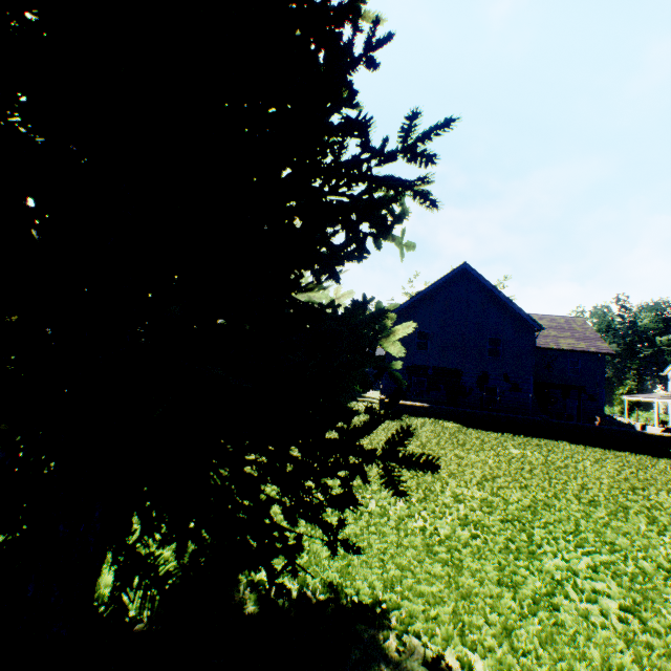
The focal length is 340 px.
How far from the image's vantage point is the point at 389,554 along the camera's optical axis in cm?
417

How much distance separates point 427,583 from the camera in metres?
3.67

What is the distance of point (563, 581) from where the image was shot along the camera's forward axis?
4.02 m

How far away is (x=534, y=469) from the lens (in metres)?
9.95

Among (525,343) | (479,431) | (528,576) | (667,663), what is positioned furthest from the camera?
(525,343)

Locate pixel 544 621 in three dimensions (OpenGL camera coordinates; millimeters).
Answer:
(2052, -2803, -3291)

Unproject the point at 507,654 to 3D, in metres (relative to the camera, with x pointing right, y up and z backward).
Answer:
(1.42, -2.62, -2.76)

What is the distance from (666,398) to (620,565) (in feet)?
148

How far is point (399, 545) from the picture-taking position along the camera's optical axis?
14.4ft

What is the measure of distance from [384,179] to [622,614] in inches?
201

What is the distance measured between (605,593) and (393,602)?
269cm

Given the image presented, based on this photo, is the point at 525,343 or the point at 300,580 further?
the point at 525,343

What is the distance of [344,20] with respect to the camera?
2.80 m

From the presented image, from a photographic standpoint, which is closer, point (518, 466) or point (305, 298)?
point (305, 298)

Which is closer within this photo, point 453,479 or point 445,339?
point 453,479

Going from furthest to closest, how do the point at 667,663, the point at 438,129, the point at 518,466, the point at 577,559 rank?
the point at 518,466
the point at 577,559
the point at 667,663
the point at 438,129

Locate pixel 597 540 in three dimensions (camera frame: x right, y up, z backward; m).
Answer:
(4.14, -3.25, -5.31)

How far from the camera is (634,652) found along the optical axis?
3.00 meters

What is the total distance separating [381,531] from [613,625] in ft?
8.41

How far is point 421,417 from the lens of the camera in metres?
20.9

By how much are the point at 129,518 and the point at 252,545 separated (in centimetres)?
145

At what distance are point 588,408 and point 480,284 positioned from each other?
59.2 feet

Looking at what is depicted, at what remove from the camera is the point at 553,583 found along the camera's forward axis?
3967mm
